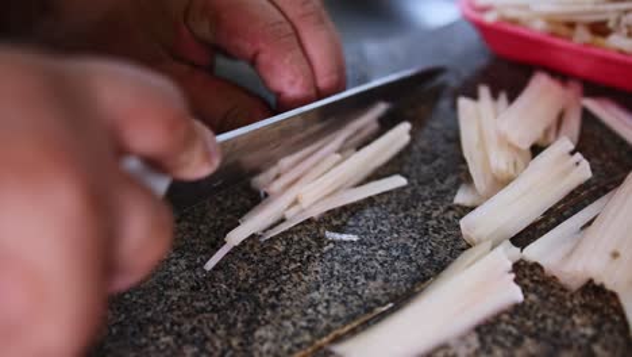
[request] How much distance separates the camera from the spot at [602, 108], in centimeters? Tell me briefly.
[reply] Roughly 55.8 cm.
[request] Compute the depth of the knife at [285, 135] in camera coordinates. Report lengths in centimeters. Tell me briefly.
[reply] Depth: 49.0 cm.
[request] Next: the sliced vegetable at [339, 202] or the spot at [73, 241], which is closer to the camera? Tell me briefly.
[reply] Going with the spot at [73, 241].
